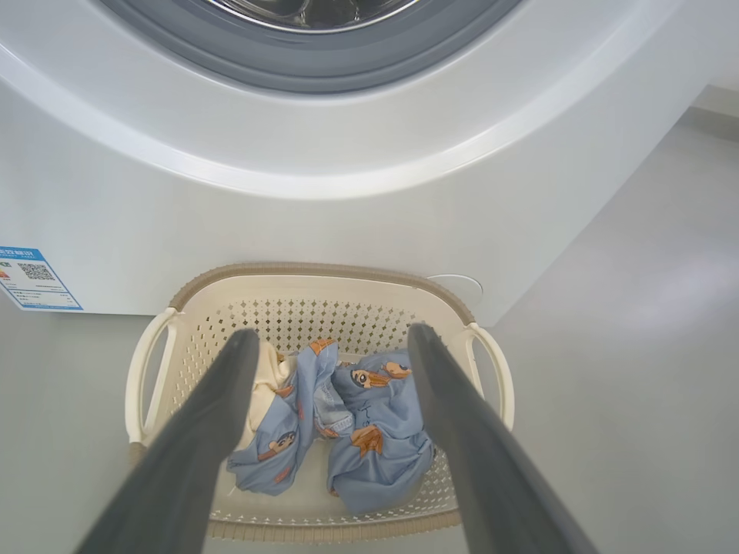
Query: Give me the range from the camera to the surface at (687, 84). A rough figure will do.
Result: 28 centimetres
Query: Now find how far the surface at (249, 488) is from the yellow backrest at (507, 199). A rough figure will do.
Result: not visible
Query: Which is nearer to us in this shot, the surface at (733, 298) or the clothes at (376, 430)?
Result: the clothes at (376, 430)
